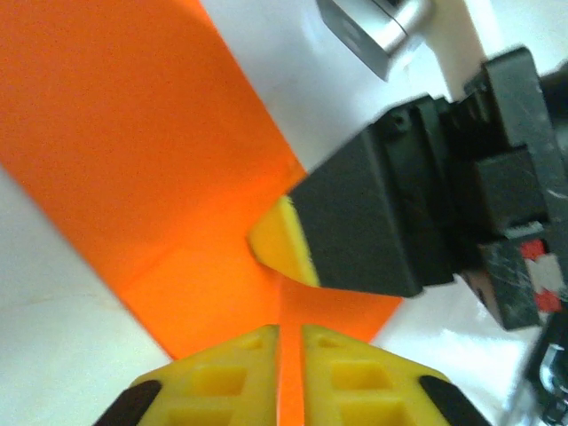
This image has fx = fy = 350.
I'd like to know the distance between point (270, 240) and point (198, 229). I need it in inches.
Somewhere around 1.2in.
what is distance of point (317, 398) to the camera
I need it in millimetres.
Close to 58mm.
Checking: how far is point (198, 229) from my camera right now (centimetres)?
Roughly 14.4cm from the viewpoint.
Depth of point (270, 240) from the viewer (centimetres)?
It's 13.8cm away.
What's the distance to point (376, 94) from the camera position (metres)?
Roughly 0.202m.
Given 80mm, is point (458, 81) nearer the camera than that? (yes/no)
No
